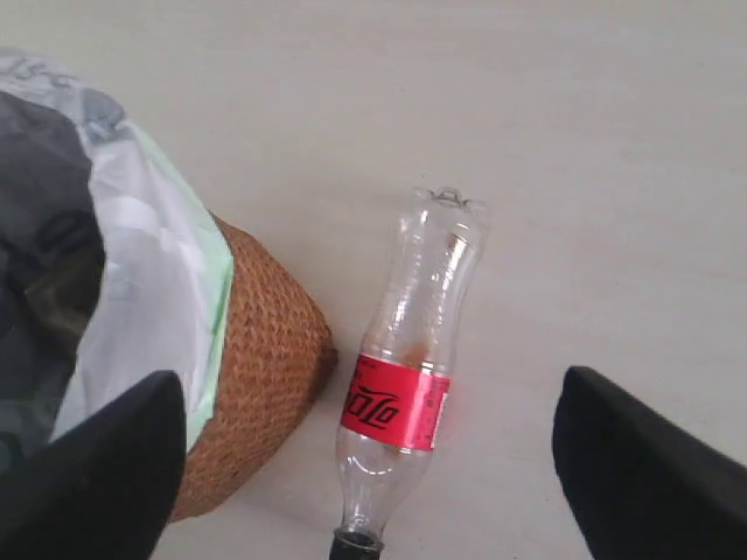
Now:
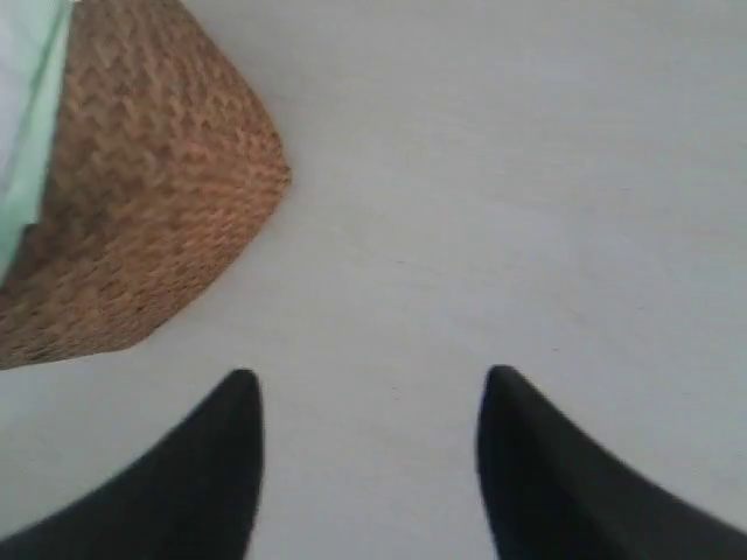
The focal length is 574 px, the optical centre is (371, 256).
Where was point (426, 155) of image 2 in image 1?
[440, 336]
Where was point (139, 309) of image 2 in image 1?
[234, 474]
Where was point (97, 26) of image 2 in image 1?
[237, 285]
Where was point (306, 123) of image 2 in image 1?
[347, 315]
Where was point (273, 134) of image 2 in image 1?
[326, 327]
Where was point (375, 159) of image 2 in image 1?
[401, 340]
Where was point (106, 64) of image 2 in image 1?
[242, 307]
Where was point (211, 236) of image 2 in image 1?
[287, 410]
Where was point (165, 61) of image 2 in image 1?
[267, 296]
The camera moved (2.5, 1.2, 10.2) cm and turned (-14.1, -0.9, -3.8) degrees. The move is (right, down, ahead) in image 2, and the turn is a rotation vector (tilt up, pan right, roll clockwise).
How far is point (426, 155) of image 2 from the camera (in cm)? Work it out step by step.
Match in image 1: (440, 336)
Lens distortion: small
With the camera's turn undone = (440, 336) rotated by (14.1, 0.9, 3.8) degrees = (448, 199)
Disparity in y = 199 − 155 = 44 px
Pixels from centre = 199 − 256 = -57 px
Depth = (focal length × move down − pixels from centre × move ahead) ÷ disparity = (574 × 1.2 − (-57) × 10.2) ÷ 44 = (688.8 − (-581.4)) ÷ 44 = 1270.2 ÷ 44 = 28.9 cm
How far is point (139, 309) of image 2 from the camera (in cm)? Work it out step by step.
Match in image 1: (234, 474)
Lens distortion: small
With the camera's turn undone = (234, 474) rotated by (14.1, 0.9, 3.8) degrees = (242, 315)
Disparity in x = 242 − 139 = 103 px
Pixels from centre = 242 − 371 = -129 px
Depth = (focal length × move right − pixels from centre × move ahead) ÷ disparity = (574 × 2.5 − (-129) × 10.2) ÷ 103 = (1435 − (-1315.8)) ÷ 103 = 2750.8 ÷ 103 = 26.7 cm
